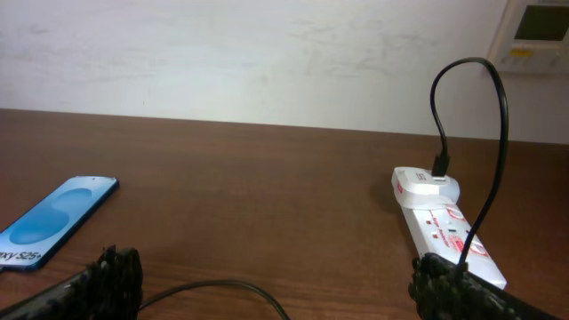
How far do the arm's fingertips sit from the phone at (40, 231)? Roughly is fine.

Distance is 36 cm.

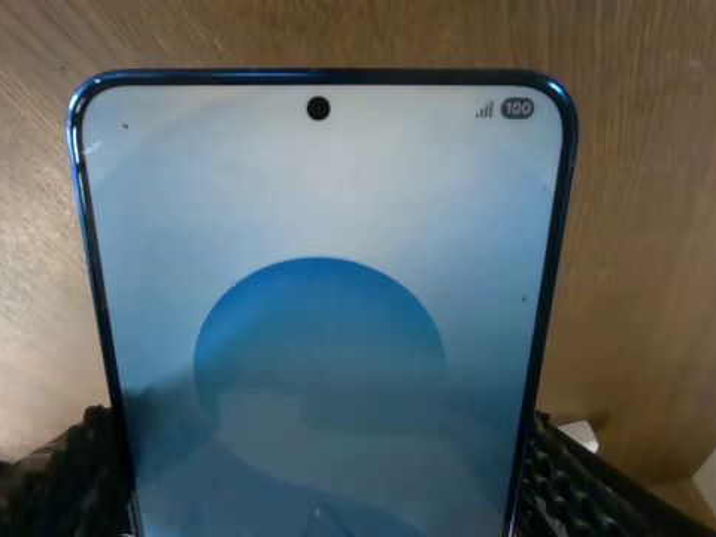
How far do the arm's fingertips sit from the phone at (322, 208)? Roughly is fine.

Distance is 5 cm.

